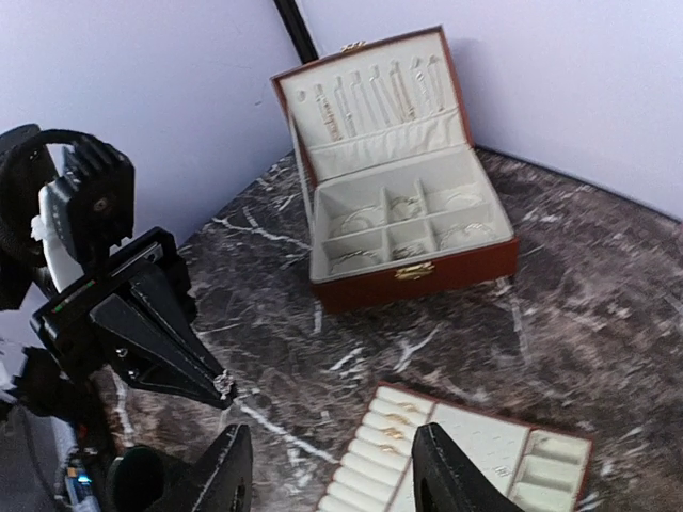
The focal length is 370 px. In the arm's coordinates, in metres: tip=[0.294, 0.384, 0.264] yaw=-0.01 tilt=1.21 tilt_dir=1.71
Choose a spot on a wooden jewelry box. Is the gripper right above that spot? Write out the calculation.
Wooden jewelry box: pixel (409, 223)
Going straight down, the gripper lands at: (437, 494)
Offset right in the picture ≈ 0.017 m (as if seen from straight overhead; perspective puts the point's pixel left of the landing spot)
Offset up in the picture ≈ 0.304 m
Picture right, in the arm's axes = (cos(yaw), sin(yaw)) = (cos(-0.01), sin(-0.01)) = (1.000, -0.010)
Picture up, in the arm's axes = (-sin(yaw), cos(yaw)) = (0.010, 1.000)
Move = offset right * picture right + offset up * picture up = 0.017 * (1.000, -0.010) + 0.304 * (0.010, 1.000) = (0.020, 0.304) m
New position = tip + move = (0.294, 0.384) + (0.020, 0.304) = (0.314, 0.688) m
Distance to move = sqrt(0.020^2 + 0.304^2) = 0.305 m
Lined up (within 0.02 m)? 0.305 >= 0.02, so no
